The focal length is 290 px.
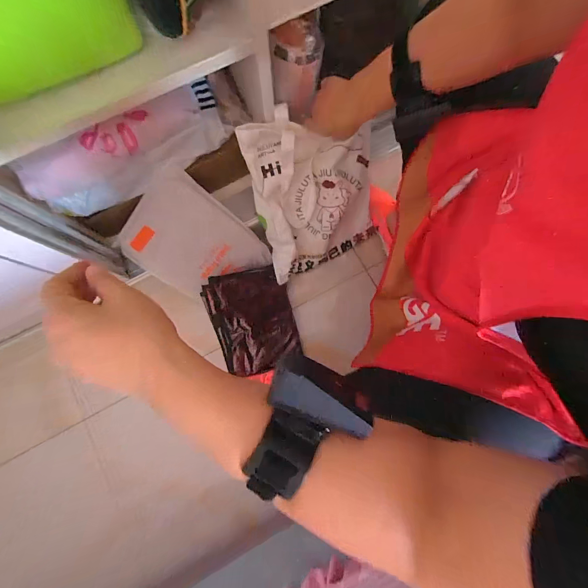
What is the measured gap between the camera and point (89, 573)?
60.9 cm

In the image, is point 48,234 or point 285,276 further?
point 285,276

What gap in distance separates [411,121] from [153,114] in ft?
1.345

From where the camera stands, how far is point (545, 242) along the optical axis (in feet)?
0.674

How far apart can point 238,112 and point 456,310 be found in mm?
565

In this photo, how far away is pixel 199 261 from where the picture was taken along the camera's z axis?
0.651m

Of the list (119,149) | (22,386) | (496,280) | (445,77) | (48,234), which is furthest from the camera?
(22,386)

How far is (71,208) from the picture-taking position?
51.9 centimetres

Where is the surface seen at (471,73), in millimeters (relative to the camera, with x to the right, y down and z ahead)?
(199, -247, 329)

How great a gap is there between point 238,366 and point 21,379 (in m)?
0.474

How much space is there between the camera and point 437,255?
1.422 ft

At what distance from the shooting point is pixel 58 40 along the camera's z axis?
337 mm

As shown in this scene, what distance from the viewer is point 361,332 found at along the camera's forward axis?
2.563 ft

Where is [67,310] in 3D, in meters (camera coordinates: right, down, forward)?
(-0.161, 0.012, 0.209)

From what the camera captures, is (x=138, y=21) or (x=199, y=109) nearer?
(x=138, y=21)

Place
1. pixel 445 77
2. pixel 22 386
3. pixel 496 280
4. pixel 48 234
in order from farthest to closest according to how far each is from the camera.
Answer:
pixel 22 386 → pixel 48 234 → pixel 445 77 → pixel 496 280

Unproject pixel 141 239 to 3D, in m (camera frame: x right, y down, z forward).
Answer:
(-0.314, -0.111, 0.603)

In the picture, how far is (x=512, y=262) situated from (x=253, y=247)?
1.747 ft

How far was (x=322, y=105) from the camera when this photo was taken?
493mm

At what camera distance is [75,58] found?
358 millimetres

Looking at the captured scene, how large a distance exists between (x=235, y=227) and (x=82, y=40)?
0.365 metres

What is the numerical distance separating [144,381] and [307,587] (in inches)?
15.72

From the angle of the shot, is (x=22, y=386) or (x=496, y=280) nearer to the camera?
(x=496, y=280)
